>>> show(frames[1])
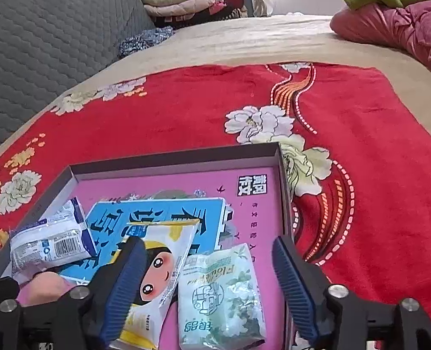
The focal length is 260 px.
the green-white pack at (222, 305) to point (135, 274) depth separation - 52 mm.
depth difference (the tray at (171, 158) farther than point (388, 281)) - 155 mm.
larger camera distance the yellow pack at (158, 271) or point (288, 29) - Point (288, 29).
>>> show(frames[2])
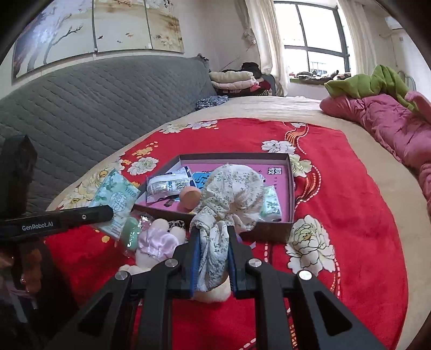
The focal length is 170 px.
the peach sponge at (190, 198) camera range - 277 mm.
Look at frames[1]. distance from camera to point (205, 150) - 308 mm.
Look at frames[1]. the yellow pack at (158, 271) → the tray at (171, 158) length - 162 mm.
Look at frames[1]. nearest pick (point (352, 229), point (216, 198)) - Point (352, 229).
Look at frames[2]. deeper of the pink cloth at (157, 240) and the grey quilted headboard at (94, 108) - The grey quilted headboard.
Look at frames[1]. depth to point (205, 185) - 296 mm.
